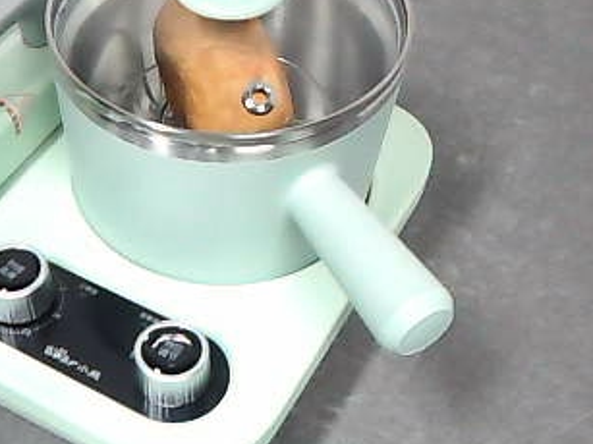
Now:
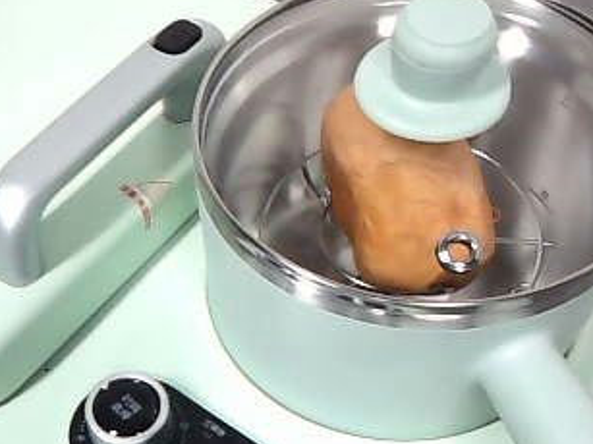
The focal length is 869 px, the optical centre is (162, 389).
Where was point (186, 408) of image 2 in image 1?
[63, 275]
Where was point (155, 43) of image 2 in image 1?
out of view
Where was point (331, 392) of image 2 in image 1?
[178, 241]
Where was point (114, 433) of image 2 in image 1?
[4, 290]
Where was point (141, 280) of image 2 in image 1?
[16, 183]
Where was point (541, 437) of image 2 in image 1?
[334, 240]
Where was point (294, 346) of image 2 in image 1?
[144, 199]
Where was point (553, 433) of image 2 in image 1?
[342, 235]
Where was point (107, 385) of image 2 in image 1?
out of view
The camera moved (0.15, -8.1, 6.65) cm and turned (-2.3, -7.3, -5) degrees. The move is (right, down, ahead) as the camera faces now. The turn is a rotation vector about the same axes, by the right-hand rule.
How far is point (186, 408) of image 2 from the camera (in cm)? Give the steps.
In image 1: (63, 275)
Lens distortion: small
With the camera's turn undone = (63, 275) rotated by (2.3, 7.3, 5) degrees = (186, 237)
Parallax in y = 237 - 408 = -171 px
Pixels from centre = 237 - 389 = -152 px
Depth = (focal length * move down - pixels from centre * move ahead) / parallax = (869 * (-8.1) - (-152) * 6.65) / (-171) = (-7038.9 - (-1010.8)) / (-171) = -6028.1 / (-171) = 35.3 cm
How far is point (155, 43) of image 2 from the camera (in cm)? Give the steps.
In image 1: out of view, so can't triangulate
Estimated depth ~ 35.8 cm
